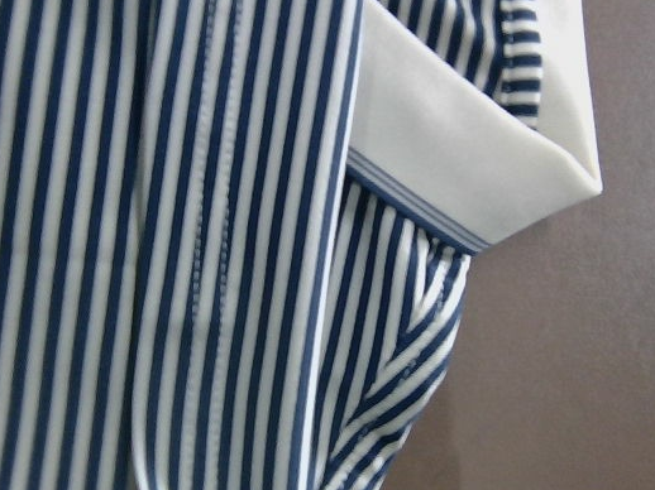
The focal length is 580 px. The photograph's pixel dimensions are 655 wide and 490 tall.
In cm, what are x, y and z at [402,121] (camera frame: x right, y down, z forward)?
(2.0, -3.2, 15.5)

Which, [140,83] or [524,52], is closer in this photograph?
[140,83]

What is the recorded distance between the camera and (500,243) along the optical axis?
0.175 meters

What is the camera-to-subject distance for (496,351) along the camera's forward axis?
6.81 inches

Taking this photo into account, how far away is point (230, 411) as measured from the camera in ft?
0.469

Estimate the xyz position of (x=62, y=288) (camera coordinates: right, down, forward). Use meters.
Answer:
(-0.062, 0.010, 0.136)

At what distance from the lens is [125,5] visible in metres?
0.142

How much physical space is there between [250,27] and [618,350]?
0.147m

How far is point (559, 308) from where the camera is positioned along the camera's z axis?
0.589ft

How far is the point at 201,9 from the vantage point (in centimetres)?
14.3

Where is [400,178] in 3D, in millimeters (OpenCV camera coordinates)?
(19, -18, 155)

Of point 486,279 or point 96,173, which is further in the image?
point 486,279

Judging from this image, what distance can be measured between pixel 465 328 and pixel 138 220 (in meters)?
0.096

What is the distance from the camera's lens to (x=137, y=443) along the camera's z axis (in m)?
0.138

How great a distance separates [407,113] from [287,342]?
0.222ft

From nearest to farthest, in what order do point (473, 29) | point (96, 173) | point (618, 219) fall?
1. point (96, 173)
2. point (473, 29)
3. point (618, 219)

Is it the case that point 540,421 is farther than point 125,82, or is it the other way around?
point 540,421

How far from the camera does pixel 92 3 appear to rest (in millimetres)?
140

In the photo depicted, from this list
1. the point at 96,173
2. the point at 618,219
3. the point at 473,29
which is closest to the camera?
the point at 96,173

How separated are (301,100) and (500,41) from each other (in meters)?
0.061

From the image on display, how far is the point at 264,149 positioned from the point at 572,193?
0.085 metres

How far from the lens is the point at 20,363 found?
13.3 cm

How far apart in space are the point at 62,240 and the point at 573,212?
0.146 metres
